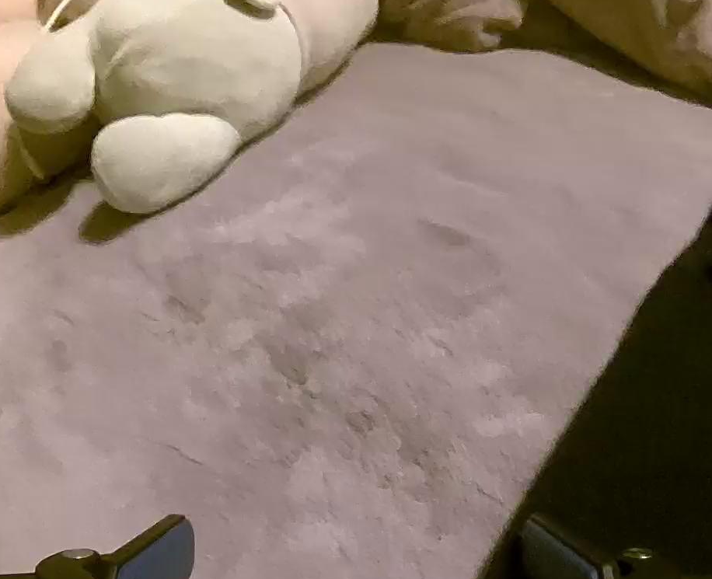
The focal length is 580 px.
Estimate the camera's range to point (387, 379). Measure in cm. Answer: around 22.2cm
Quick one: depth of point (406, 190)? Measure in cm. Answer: around 34.3cm
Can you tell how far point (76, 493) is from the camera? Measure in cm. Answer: around 18.0cm
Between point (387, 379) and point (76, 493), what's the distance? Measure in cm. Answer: around 12.4cm
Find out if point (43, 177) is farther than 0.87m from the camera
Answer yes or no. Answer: no
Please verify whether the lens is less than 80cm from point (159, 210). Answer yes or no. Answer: yes
